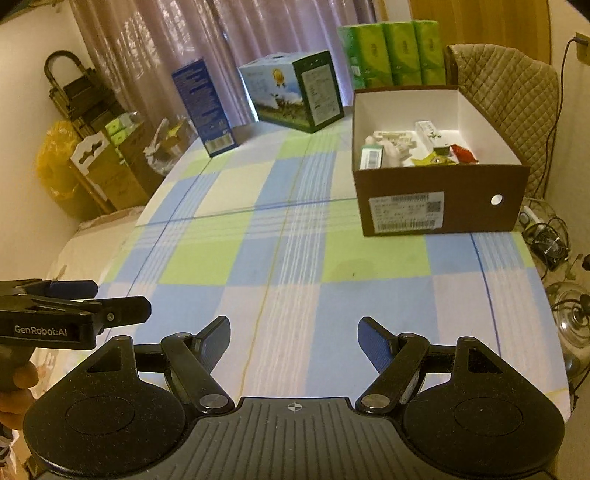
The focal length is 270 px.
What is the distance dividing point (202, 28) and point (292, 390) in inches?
70.12

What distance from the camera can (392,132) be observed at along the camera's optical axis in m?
0.577

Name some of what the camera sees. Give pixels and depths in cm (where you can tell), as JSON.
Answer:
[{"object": "brown cardboard box", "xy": [461, 207], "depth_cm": 31.8}, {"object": "quilted chair", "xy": [509, 96]}, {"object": "checked tablecloth", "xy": [277, 259], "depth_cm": 42.0}, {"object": "milk case", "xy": [295, 92], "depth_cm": 59.3}, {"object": "tall blue carton", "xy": [207, 107], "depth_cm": 62.8}, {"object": "red packet", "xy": [463, 153], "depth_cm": 43.2}]

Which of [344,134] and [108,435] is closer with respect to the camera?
[108,435]

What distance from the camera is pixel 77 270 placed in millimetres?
1109

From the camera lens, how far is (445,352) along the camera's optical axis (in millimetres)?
80

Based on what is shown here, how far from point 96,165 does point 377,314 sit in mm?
1466

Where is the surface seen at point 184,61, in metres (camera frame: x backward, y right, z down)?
(-1.314, -0.684, -1.217)

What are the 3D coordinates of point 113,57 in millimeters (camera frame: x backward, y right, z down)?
(-1246, -1272, -1397)

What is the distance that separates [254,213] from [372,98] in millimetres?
367

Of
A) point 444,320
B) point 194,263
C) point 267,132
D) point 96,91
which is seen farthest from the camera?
point 96,91

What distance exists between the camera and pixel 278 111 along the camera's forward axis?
27.90 inches

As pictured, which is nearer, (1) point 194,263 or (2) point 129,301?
(2) point 129,301

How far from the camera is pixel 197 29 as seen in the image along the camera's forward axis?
114.1 centimetres

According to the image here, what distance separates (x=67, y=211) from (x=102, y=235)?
486mm

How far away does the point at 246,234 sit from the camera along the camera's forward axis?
1.570 ft

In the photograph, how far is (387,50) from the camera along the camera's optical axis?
48.0cm

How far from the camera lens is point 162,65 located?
132.4 cm
